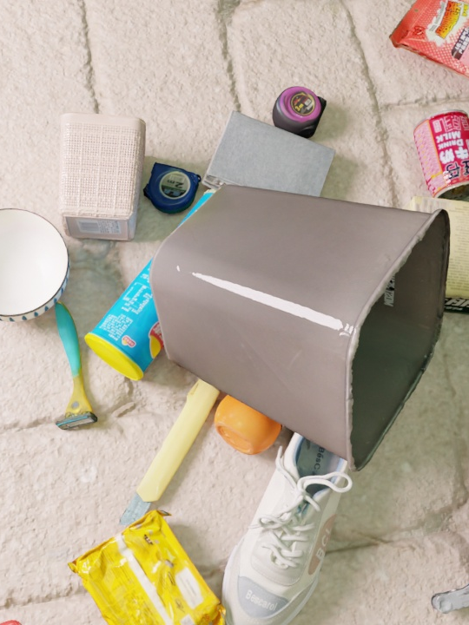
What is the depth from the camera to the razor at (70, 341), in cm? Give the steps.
Edge pixels: (55, 303), (84, 425)
True size parallel to the image plane ≈ 13.0 cm
Size in the image = √((84 − 55)² + (425 − 303)²) = 125 px
Focal length ≈ 800 px
Depth = focal length × true size / size in the image = 800 × 13.0 / 125 = 83.2 cm
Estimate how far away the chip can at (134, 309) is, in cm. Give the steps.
Edge pixels: (214, 191), (87, 345)
True size parallel to the image plane ≈ 20.9 cm
Size in the image = √((214 − 87)² + (345 − 191)²) = 200 px
Depth = focal length × true size / size in the image = 800 × 20.9 / 200 = 83.6 cm
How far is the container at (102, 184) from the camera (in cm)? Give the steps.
Edge pixels: (102, 115), (102, 239)
True size parallel to the image plane ≈ 13.4 cm
Size in the image = 239 − 115 = 124 px
Depth = focal length × true size / size in the image = 800 × 13.4 / 124 = 86.5 cm
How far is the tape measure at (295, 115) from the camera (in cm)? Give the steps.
Edge pixels: (275, 101), (320, 119)
True size parallel to the image plane ≈ 5.7 cm
Size in the image = √((320 − 275)² + (119 − 101)²) = 48 px
Depth = focal length × true size / size in the image = 800 × 5.7 / 48 = 95.0 cm
